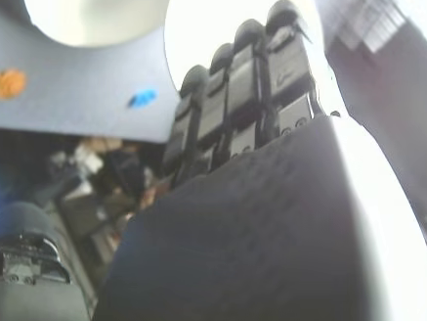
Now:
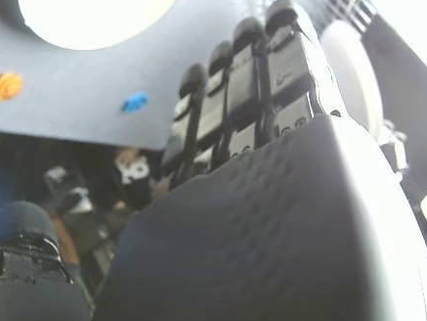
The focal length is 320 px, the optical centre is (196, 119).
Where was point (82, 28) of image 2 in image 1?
[92, 25]
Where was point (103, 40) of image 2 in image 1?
[114, 37]
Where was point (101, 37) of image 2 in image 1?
[112, 34]
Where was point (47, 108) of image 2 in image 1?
[51, 104]
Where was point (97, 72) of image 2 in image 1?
[105, 69]
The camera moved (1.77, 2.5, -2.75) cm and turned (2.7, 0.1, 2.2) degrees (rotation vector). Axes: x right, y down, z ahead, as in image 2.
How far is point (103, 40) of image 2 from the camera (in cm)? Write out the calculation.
In image 1: (114, 37)
Lens distortion: small
Corrected for the turn = (114, 37) rotated by (-2.7, -0.1, -2.2) degrees = (112, 56)
Parallax in y = 56 − 40 = 16 px
Pixels from centre = 56 − 119 = -63 px
Depth = (focal length × move down − pixels from centre × move ahead) / parallax = (320 × 2.5 − (-63) × (-2.75)) / 16 = (800 − 173.25) / 16 = 626.75 / 16 = 39.2 cm
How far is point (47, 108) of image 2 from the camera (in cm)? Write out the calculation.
In image 1: (51, 104)
Lens distortion: small
Corrected for the turn = (51, 104) rotated by (-2.7, -0.1, -2.2) degrees = (50, 125)
Parallax in y = 125 − 108 = 17 px
Pixels from centre = 125 − 119 = 6 px
Depth = (focal length × move down − pixels from centre × move ahead) / parallax = (320 × 2.5 − 6 × (-2.75)) / 17 = (800 − (-16.5)) / 17 = 816.5 / 17 = 48.0 cm
